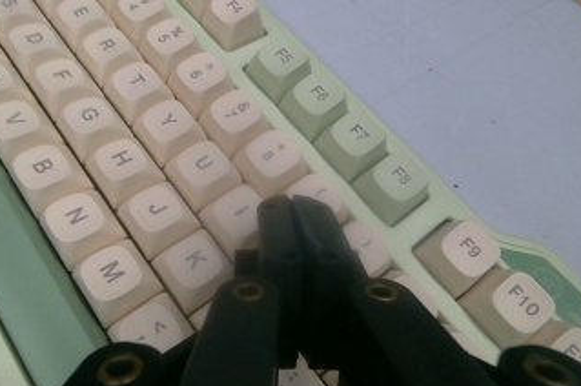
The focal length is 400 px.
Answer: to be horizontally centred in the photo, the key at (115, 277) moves right.
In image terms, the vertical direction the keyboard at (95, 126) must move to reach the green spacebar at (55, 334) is down.
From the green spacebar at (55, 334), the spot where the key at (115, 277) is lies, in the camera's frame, 1.2 centimeters right, 1.2 centimeters up and 0.7 centimeters forward.
